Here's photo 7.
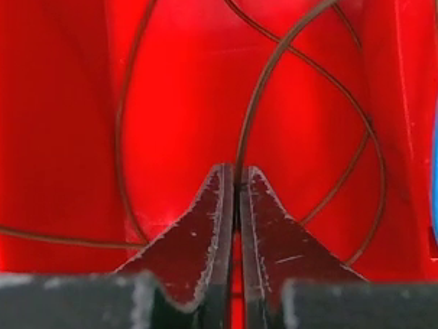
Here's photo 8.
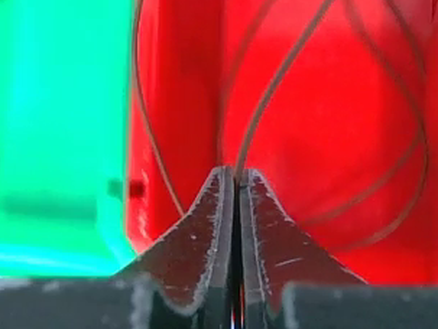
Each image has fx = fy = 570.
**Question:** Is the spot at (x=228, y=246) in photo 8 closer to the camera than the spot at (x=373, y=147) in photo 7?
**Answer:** Yes.

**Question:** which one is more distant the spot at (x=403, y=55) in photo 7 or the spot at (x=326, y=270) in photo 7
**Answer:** The spot at (x=403, y=55) in photo 7.

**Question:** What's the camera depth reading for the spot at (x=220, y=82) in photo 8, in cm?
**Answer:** 27.1 cm.

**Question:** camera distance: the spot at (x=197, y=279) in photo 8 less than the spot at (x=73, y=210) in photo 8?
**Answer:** Yes.

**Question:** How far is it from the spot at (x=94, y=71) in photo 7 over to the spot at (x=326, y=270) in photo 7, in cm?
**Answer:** 14.2 cm.

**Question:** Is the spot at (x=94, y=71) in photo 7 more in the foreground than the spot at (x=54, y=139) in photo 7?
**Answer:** No.

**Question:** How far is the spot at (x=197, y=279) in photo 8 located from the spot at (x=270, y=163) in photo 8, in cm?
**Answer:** 19.3 cm.

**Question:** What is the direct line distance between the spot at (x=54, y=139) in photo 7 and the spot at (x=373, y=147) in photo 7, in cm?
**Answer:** 10.6 cm.

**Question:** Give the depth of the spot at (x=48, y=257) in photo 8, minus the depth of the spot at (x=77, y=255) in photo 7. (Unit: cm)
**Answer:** 8.0 cm.

